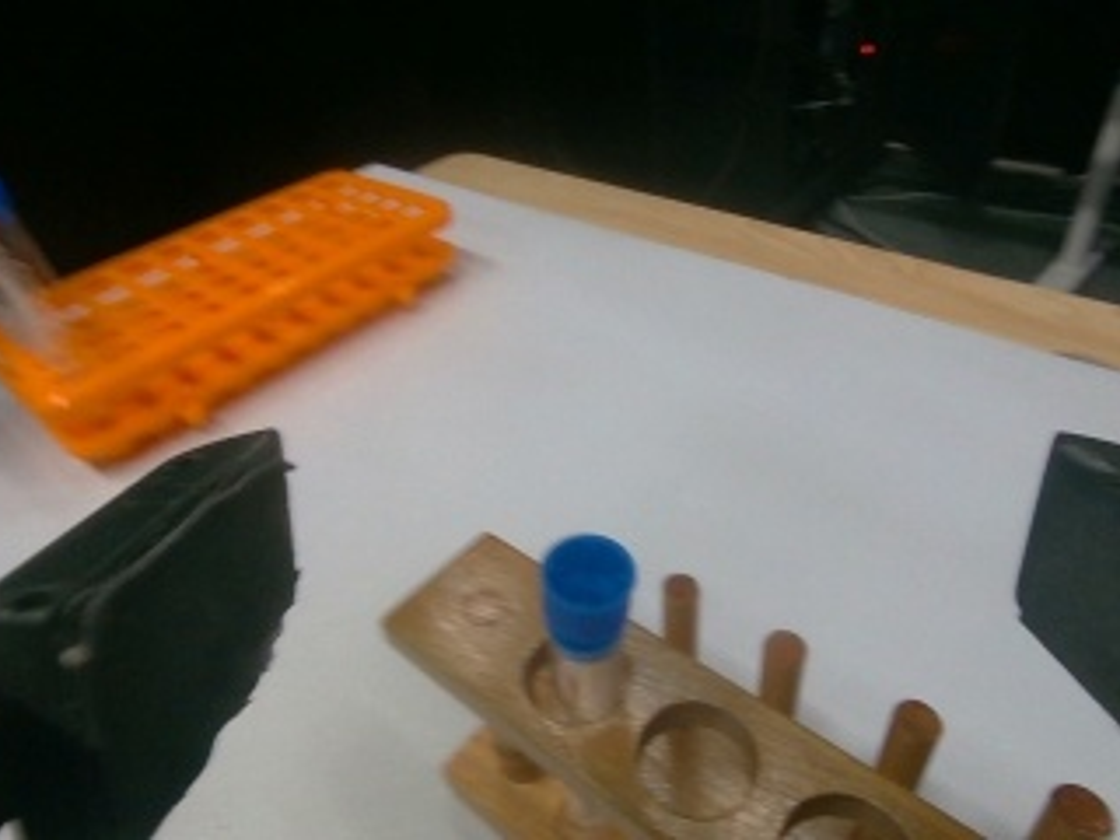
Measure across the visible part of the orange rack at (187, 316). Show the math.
True size ≈ 23.1 cm
Edge pixels: (19, 399), (445, 219)
Size in the image = √((445 − 19)² + (399 − 219)²) = 462 px
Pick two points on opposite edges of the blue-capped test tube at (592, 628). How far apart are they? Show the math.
True size ≈ 1.3 cm
Edge pixels: (547, 628), (624, 628)
Size in the image = 624 − 547 = 77 px
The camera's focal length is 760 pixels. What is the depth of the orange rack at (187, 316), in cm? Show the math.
Distance = focal length × true size ÷ size in the image = 760 × 23.1 ÷ 462 = 38.0 cm
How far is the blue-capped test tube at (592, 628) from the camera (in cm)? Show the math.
Distance = focal length × true size ÷ size in the image = 760 × 1.3 ÷ 77 = 12.8 cm
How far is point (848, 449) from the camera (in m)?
0.324
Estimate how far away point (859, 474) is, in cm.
31.2
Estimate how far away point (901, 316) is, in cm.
39.8
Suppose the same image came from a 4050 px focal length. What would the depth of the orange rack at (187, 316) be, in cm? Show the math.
Distance = focal length × true size ÷ size in the image = 4050 × 23.1 ÷ 462 = 202.5 cm
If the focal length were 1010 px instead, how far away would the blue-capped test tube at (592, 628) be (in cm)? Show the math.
Distance = focal length × true size ÷ size in the image = 1010 × 1.3 ÷ 77 = 17.1 cm
